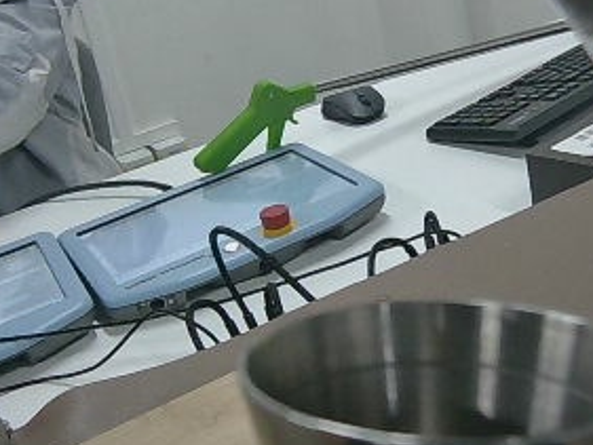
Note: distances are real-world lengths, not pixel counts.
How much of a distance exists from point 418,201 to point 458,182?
0.055 meters

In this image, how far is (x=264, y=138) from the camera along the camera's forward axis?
47.78 inches

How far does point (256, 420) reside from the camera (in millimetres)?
180

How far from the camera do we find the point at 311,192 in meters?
1.023

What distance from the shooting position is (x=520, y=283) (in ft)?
2.005

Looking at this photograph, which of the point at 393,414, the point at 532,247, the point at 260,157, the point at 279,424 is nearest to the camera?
the point at 279,424

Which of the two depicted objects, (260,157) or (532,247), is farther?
(260,157)

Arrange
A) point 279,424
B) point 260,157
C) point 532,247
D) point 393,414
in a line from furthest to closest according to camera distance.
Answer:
point 260,157 → point 532,247 → point 393,414 → point 279,424

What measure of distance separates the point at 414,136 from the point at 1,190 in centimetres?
53.3

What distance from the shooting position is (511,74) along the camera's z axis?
133.2cm

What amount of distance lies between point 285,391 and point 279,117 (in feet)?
3.010

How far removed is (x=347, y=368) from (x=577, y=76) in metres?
1.025

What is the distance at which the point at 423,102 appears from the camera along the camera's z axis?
4.261ft

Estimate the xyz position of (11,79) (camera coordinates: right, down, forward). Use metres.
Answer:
(-0.344, -0.175, 1.205)

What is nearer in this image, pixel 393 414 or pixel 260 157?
pixel 393 414

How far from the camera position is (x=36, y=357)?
86.9 cm

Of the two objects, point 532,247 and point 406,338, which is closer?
point 406,338

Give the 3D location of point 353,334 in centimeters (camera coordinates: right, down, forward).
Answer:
(1.4, 2.7, 23.6)

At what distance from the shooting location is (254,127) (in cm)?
110.9

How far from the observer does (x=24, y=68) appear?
1.214 metres

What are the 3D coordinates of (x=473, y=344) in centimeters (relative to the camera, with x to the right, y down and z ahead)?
(4.2, 2.9, 23.2)

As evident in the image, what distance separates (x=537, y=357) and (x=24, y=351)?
0.699m

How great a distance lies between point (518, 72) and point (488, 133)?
0.937ft
